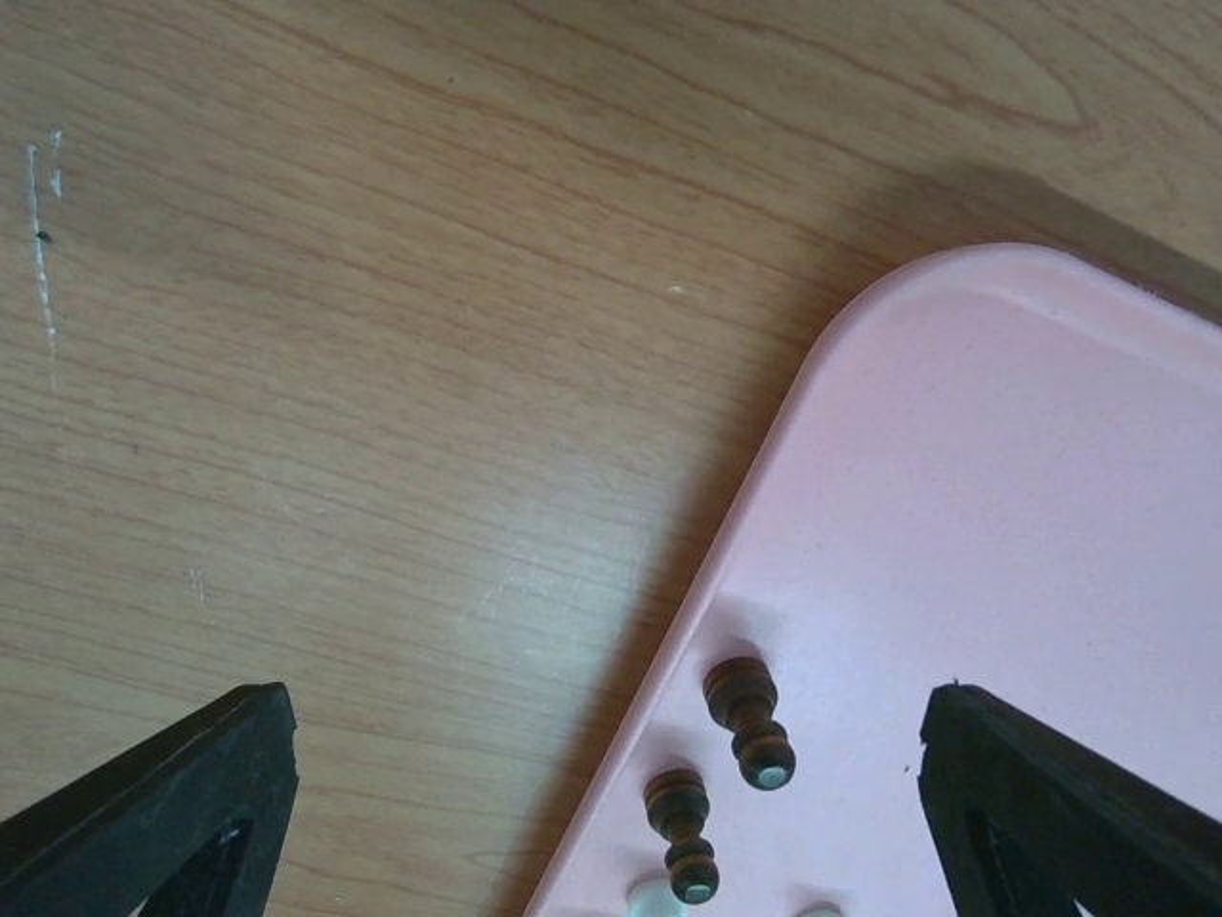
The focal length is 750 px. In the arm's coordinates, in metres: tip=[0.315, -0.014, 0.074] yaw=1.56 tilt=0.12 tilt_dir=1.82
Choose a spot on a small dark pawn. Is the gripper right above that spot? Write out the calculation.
Small dark pawn: at (739, 688)
Spot straight below the gripper: (573, 512)
Gap right in the image ~ 0.034 m
Gap up in the image ~ -0.039 m
Image right, in the arm's axes = (cos(yaw), sin(yaw)) = (cos(1.56), sin(1.56)) = (0.011, 1.000)
Image up, in the arm's axes = (-sin(yaw), cos(yaw)) = (-1.000, 0.011)
Move = gap right * image right + gap up * image up = 0.034 * (0.011, 1.000) + (-0.039) * (-1.000, 0.011) = (0.039, 0.034) m
Goal = tip + move = (0.315, -0.014) + (0.039, 0.034) = (0.354, 0.020) m
Distance to move = sqrt(0.039**2 + 0.034**2) = 0.052 m
Lined up (within 0.02 m)? 0.052 >= 0.02, so no
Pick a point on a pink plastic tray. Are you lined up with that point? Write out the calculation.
Pink plastic tray: at (978, 501)
Spot straight below the gripper: (573, 512)
Gap right in the image ~ 0.086 m
Gap up in the image ~ 0.000 m
Image right, in the arm's axes = (cos(yaw), sin(yaw)) = (cos(1.56), sin(1.56)) = (0.011, 1.000)
Image up, in the arm's axes = (-sin(yaw), cos(yaw)) = (-1.000, 0.011)
Move = gap right * image right + gap up * image up = 0.086 * (0.011, 1.000) + 0.000 * (-1.000, 0.011) = (0.001, 0.086) m
Goal = tip + move = (0.315, -0.014) + (0.001, 0.086) = (0.316, 0.072) m
Distance to move = sqrt(0.001**2 + 0.086**2) = 0.086 m
Lined up (within 0.02 m)? 0.086 >= 0.02, so no
